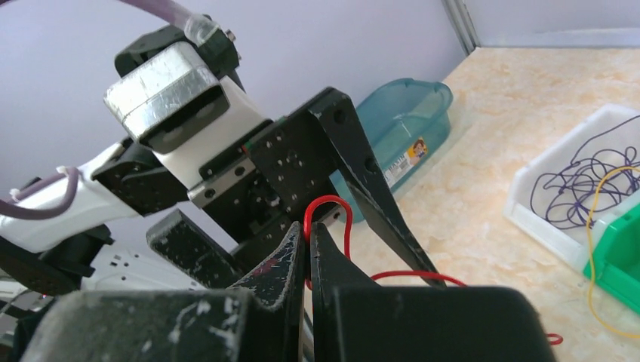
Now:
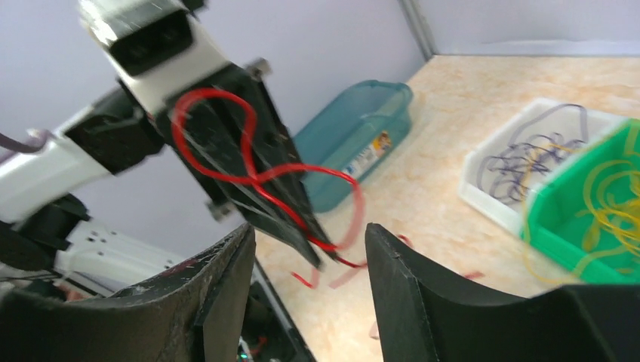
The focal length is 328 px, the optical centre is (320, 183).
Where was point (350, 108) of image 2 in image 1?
[382, 108]
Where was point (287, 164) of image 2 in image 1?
moved
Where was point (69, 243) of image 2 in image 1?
[94, 270]
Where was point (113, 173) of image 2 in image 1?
moved
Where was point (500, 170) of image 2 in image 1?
[557, 187]
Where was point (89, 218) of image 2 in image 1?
[112, 241]
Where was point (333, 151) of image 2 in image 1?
hidden
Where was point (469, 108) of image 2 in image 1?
[517, 110]
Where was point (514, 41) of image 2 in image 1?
[573, 30]
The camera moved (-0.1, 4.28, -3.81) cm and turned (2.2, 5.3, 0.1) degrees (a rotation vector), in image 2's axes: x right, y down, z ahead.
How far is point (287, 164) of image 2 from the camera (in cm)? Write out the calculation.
Same point in image 1: it moved, so can't triangulate
Depth ≈ 19.9 cm
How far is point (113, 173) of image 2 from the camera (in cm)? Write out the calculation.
Same point in image 1: it moved, so can't triangulate
Depth ≈ 31.5 cm
